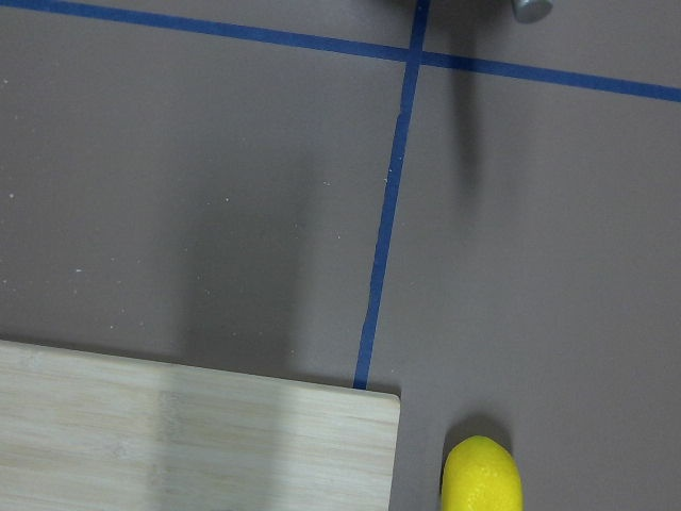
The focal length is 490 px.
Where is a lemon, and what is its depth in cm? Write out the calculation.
Position in the image: (481, 478)
Endpoints: (444, 473), (518, 473)
Size in the image = 518 - 444 = 74 px
True size ≈ 5.0 cm
Distance from the camera = focal length * true size / size in the image = 490 * 5.0 / 74 = 33.1 cm
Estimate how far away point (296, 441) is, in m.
0.362
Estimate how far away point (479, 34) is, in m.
0.370
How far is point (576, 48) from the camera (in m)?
0.366
